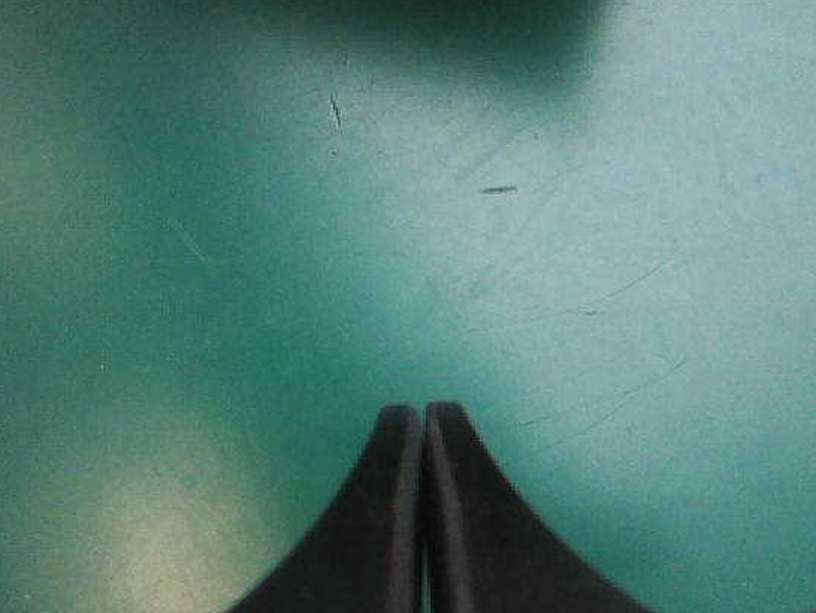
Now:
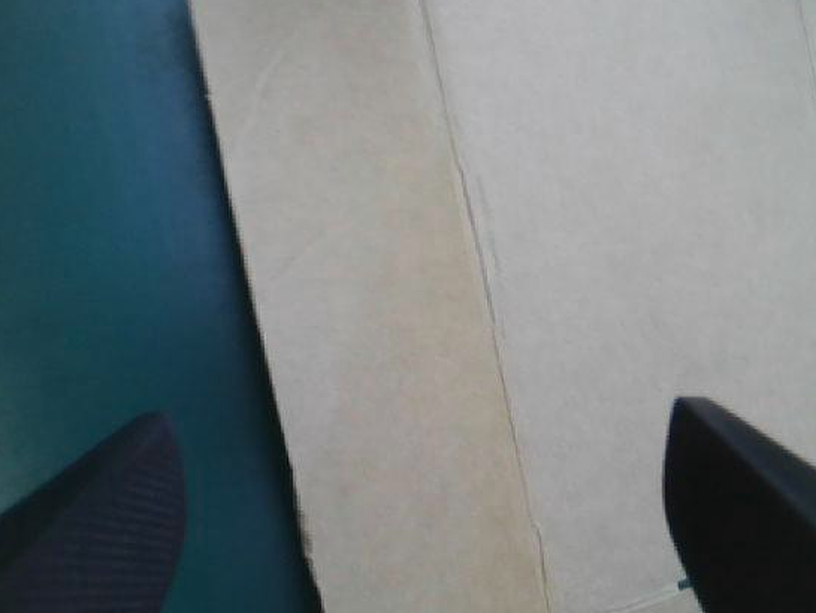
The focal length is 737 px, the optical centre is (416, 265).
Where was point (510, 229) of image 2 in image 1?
out of view
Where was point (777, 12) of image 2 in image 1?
out of view
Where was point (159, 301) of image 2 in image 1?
out of view
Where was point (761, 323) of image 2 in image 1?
out of view
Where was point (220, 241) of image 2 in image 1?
out of view
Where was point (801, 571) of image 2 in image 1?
on the gripper
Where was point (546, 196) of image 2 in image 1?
out of view
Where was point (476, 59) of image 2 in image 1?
out of view
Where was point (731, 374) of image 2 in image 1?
out of view
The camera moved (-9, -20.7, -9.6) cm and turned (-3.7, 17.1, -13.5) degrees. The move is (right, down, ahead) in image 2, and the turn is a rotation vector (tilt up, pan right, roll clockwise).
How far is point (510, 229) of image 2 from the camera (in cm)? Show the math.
Match in image 1: out of view, so can't triangulate
Depth ≈ 30.5 cm
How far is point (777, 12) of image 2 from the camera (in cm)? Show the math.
Match in image 1: out of view, so can't triangulate
Depth ≈ 34.9 cm
